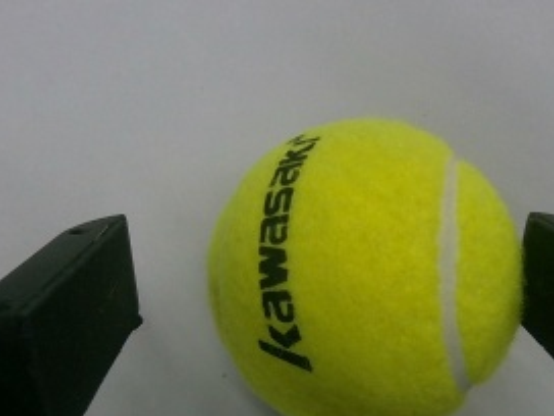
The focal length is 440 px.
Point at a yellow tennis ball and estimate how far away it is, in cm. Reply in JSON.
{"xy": [367, 249], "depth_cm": 6.9}
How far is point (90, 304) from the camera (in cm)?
7.7
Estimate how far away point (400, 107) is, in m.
0.14
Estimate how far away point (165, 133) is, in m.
0.14
